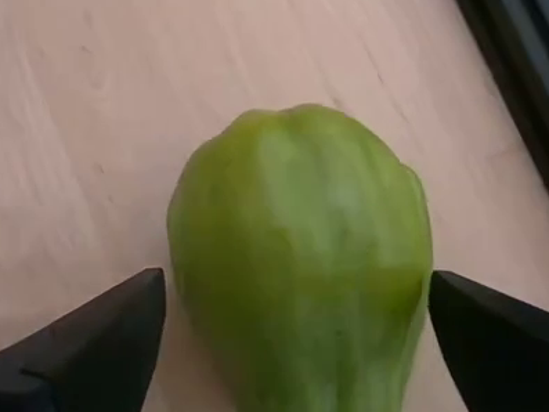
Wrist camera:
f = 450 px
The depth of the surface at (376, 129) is 16.9 centimeters.
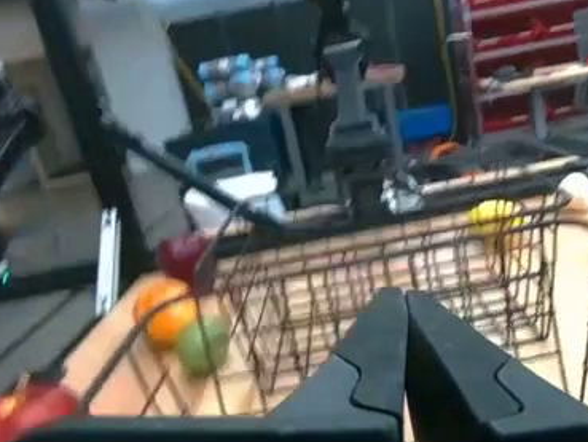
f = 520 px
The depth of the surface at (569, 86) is 335.5 centimeters.
